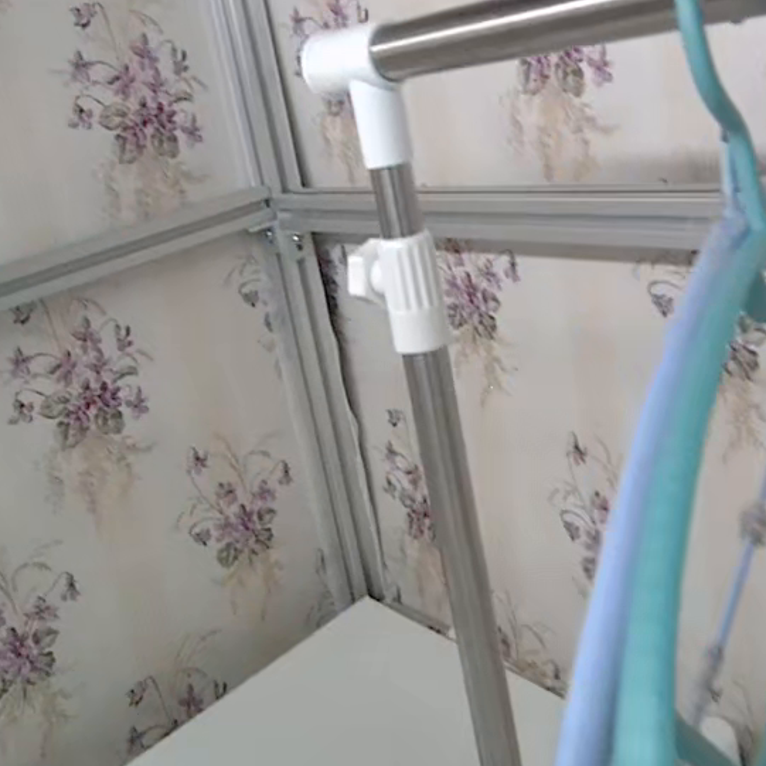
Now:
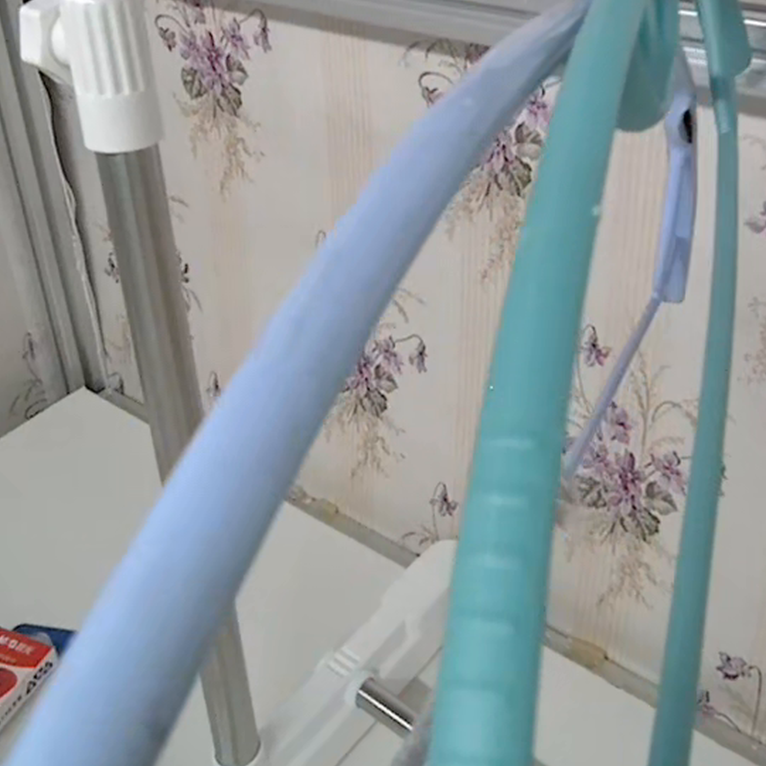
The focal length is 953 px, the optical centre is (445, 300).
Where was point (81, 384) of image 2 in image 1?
[364, 593]
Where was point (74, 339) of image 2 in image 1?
[357, 552]
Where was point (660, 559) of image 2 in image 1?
out of view
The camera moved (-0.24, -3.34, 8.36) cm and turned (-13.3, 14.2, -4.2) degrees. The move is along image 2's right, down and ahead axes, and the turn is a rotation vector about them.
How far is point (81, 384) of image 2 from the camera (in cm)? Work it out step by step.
Match in image 1: (364, 593)
Lens distortion: small, but non-square pixels can throw off triangulation
Depth by eye ≈ 87.3 cm
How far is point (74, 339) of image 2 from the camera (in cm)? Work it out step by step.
Match in image 1: (357, 552)
Lens distortion: small, but non-square pixels can throw off triangulation
Depth by eye ≈ 86.1 cm
